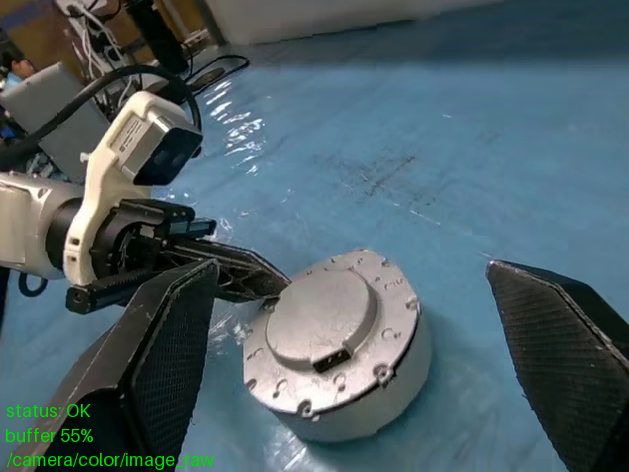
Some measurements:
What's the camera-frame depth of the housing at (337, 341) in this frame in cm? 16.4 centimetres
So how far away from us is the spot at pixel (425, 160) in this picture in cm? 32.7 centimetres
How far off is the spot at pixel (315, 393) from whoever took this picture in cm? 15.7 centimetres
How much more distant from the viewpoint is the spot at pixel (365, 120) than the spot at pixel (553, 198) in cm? 18.9 centimetres
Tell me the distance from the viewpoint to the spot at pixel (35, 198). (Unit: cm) 22.0 centimetres
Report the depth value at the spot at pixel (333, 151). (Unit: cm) 40.4 centimetres
